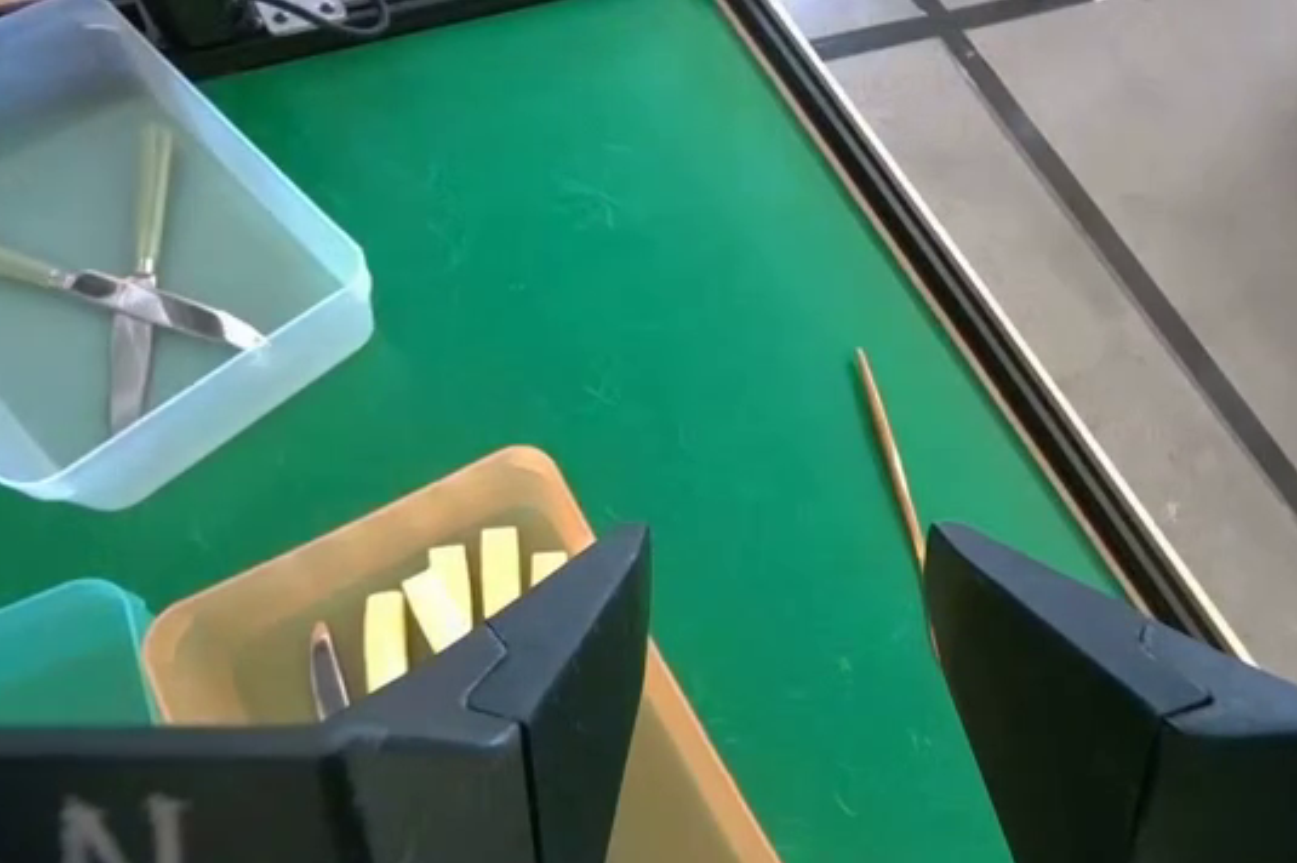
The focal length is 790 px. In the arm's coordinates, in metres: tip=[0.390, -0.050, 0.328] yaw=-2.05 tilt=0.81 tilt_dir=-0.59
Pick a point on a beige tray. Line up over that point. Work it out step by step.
Beige tray: at (229, 638)
Where the gripper would land: (689, 739)
Offset right in the image ≈ -0.221 m
Offset up in the image ≈ 0.042 m
Image right, in the arm's axes = (cos(yaw), sin(yaw)) = (cos(-2.05), sin(-2.05)) = (-0.461, -0.887)
Image up, in the arm's axes = (-sin(yaw), cos(yaw)) = (0.887, -0.461)
Move = offset right × image right + offset up × image up = -0.221 × (-0.461, -0.887) + 0.042 × (0.887, -0.461) = (0.139, 0.177) m
New position = tip + move = (0.390, -0.050) + (0.139, 0.177) = (0.529, 0.127) m
Length of the move = √(0.139² + 0.177²) = 0.225 m
Lined up to begin with (within 0.02 m)? 0.225 ≥ 0.02, so no
